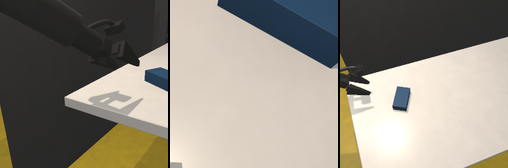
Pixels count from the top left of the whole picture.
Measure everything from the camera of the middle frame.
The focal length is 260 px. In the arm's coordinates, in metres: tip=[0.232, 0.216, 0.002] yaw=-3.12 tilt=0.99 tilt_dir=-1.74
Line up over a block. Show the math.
Block: at (306, 21)
Going straight down, the gripper lands at: (221, 165)
Gap right in the image ≈ 0.046 m
Gap up in the image ≈ 0.094 m
Image right, in the arm's axes = (cos(yaw), sin(yaw)) = (cos(-3.12), sin(-3.12)) = (-1.000, -0.022)
Image up, in the arm's axes = (-sin(yaw), cos(yaw)) = (0.022, -1.000)
Move = gap right * image right + gap up * image up = 0.046 * (-1.000, -0.022) + 0.094 * (0.022, -1.000) = (-0.044, -0.095) m
Goal = tip + move = (0.232, 0.216) + (-0.044, -0.095) = (0.188, 0.121) m
Length of the move = sqrt((-0.044)^2 + (-0.095)^2) = 0.105 m
Lined up already (within 0.02 m)? 0.105 >= 0.02, so no
